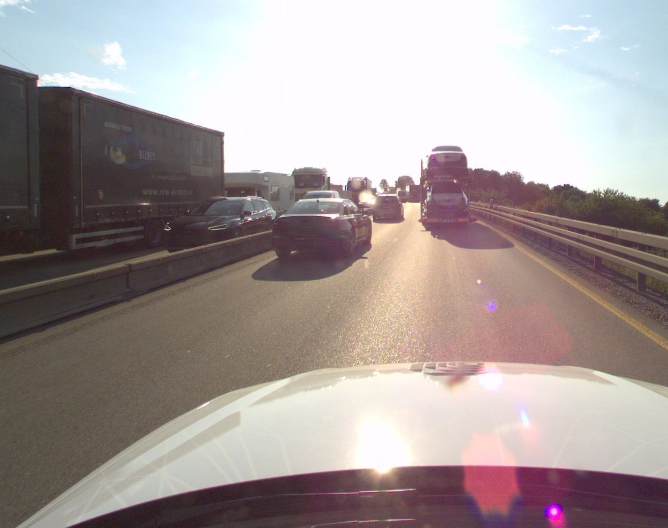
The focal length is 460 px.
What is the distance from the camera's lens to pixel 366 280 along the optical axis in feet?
27.1

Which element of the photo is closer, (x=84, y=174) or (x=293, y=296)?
(x=293, y=296)

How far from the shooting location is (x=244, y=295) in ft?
25.0

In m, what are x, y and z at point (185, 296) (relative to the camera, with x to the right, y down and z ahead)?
(-2.14, 0.42, 7.89)

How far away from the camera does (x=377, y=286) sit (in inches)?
304

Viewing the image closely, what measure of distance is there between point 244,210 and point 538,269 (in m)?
9.59

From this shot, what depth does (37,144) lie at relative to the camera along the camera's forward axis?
10808 mm

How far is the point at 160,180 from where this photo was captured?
49.3ft

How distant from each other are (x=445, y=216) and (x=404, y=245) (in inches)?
307

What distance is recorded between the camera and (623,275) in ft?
24.7

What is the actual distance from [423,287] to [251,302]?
2611 mm

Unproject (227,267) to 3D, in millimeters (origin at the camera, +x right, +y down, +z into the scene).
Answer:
(-2121, 23, 10717)

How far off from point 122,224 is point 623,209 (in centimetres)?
7651

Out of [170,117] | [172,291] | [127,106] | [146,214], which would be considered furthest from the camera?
[170,117]

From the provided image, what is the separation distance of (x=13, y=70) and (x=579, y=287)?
11.4 metres

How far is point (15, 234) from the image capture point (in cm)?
1096

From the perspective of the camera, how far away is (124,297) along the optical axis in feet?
25.6

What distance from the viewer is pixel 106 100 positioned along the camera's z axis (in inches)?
499

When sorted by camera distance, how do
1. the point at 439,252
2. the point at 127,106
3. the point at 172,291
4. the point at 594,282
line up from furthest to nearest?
the point at 127,106 → the point at 439,252 → the point at 172,291 → the point at 594,282

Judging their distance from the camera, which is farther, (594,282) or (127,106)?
(127,106)

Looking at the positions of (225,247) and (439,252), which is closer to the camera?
(225,247)

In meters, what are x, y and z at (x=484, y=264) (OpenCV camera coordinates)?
(3.21, 0.07, 9.40)

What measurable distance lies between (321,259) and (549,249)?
5829mm
